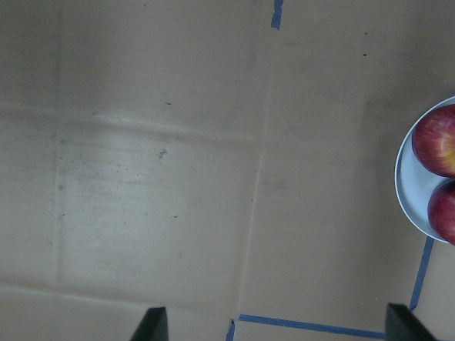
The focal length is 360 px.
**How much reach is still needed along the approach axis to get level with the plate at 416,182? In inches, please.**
Approximately 11.3 inches.

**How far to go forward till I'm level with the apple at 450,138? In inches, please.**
Approximately 8.4 inches.

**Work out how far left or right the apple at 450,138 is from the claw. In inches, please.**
Right by 7.7 inches.

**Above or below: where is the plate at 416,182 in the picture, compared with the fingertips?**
Above.

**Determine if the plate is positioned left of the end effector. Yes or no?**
No.

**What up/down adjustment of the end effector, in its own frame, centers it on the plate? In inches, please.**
Up by 1.3 inches.

